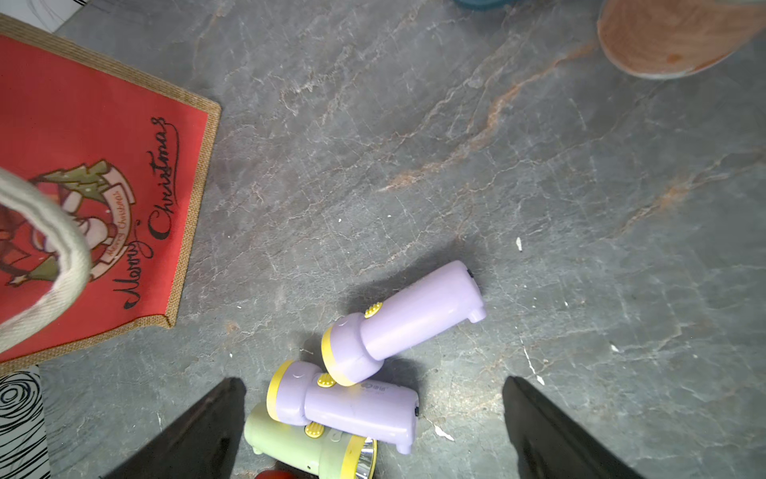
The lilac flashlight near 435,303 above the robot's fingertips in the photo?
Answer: yes
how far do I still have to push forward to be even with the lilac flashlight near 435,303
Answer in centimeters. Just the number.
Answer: 7.8
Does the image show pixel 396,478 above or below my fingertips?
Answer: below
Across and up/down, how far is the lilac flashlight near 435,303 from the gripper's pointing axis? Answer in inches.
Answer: right: 1.5, down: 1.1
